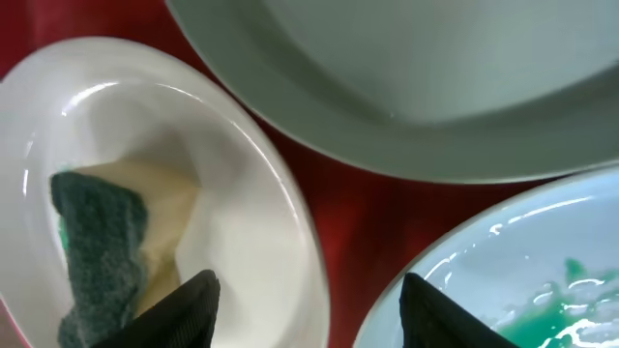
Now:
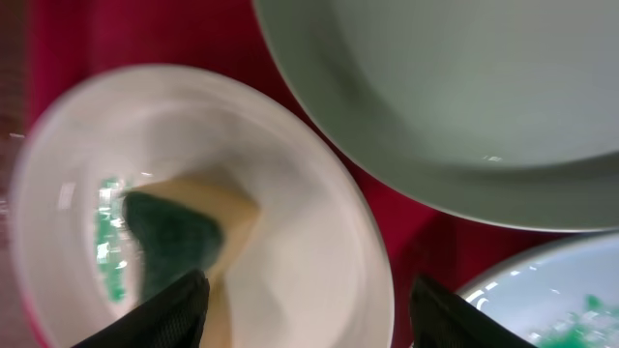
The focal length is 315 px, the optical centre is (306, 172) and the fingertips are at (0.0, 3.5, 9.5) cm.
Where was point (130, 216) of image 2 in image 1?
[56, 194]
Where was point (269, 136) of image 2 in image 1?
[197, 106]
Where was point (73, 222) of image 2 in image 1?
[36, 209]
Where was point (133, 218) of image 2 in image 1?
[61, 197]
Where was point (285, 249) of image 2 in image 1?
[227, 224]
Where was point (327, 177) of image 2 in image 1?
[255, 144]
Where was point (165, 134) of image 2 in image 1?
[108, 116]
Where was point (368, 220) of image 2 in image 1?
[298, 191]
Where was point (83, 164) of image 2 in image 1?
[35, 153]
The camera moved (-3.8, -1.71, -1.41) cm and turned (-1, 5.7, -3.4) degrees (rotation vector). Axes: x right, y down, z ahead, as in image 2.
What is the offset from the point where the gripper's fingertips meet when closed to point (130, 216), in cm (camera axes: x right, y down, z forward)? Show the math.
Same point in image 1: (56, 194)
Lens distortion: small
Without the rotation = (56, 194) rotated by (1, -5.7, 3.4) degrees = (0, 173)
Shift in x = 0 − 130 = -130 px
Pixels from centre = 0 − 306 = -306 px
Depth = (focal length × move right − pixels from centre × move ahead) ÷ shift = (315 × (-3.8) − (-306) × (-1.41)) ÷ (-130) = (-1197 − 431.46) ÷ (-130) = -1628.46 ÷ (-130) = 12.5 cm
Right of the camera = (x − centre x) × depth ÷ focal length = (130 − 306) × 12.5 ÷ 315 = -7.0 cm
Down from the camera = (y − centre y) × depth ÷ focal length = (216 − 172) × 12.5 ÷ 315 = 1.7 cm
Offset = (right, down, depth) − fingertips = (-7.0, 1.7, 12.5) − (0.0, 3.5, 9.5) = (-7.0, -1.8, 3.0) cm
Between the fingers? no
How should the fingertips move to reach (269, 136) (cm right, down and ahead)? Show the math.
Same point in image 1: (197, 106)
Lens distortion: small
Without the rotation = (197, 106) rotated by (1, -5.7, 3.4) degrees = (165, 90)
Shift in x = 165 − 269 = -104 px
Pixels from centre = 165 − 306 = -141 px
Depth = (focal length × move right − pixels from centre × move ahead) ÷ shift = (315 × (-3.8) − (-141) × (-1.41)) ÷ (-104) = (-1197 − 198.81) ÷ (-104) = -1395.81 ÷ (-104) = 13.4 cm
Right of the camera = (x − centre x) × depth ÷ focal length = (269 − 306) × 13.4 ÷ 315 = -1.6 cm
Down from the camera = (y − centre y) × depth ÷ focal length = (136 − 172) × 13.4 ÷ 315 = -1.5 cm
Offset = (right, down, depth) − fingertips = (-1.6, -1.5, 13.4) − (0.0, 3.5, 9.5) = (-1.6, -5.0, 3.9) cm
Between the fingers? no
